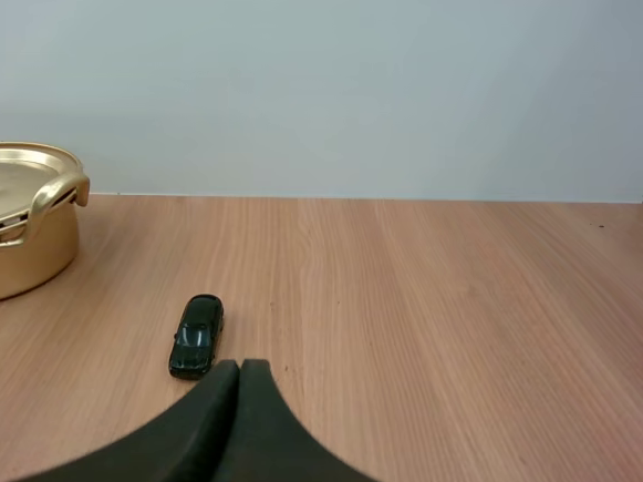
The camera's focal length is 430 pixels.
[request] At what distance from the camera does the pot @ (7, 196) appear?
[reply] roughly 311 millimetres
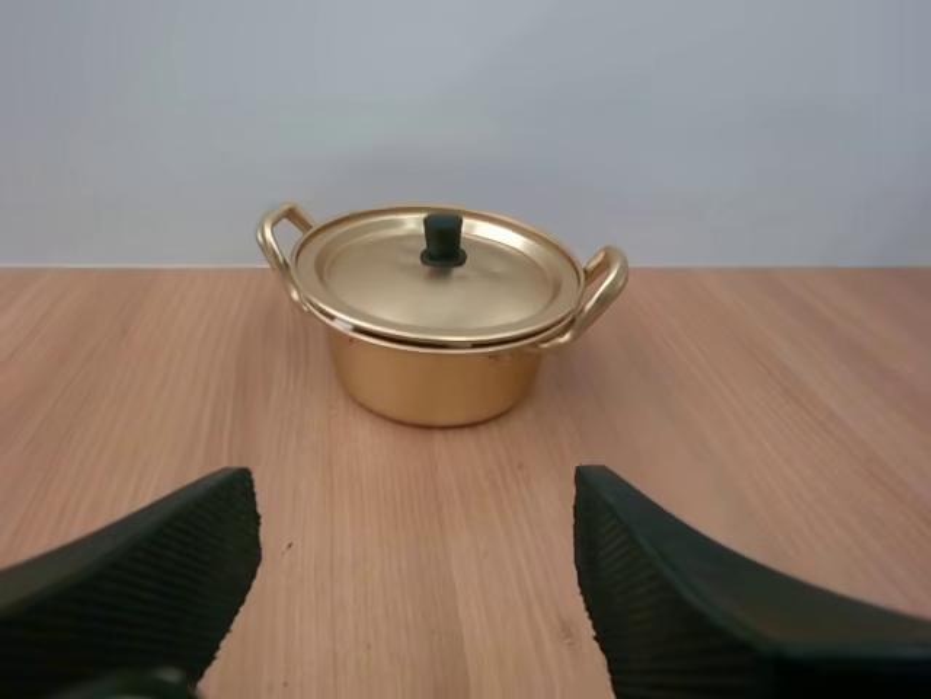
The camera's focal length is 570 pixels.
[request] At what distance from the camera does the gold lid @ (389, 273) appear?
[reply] roughly 320 millimetres
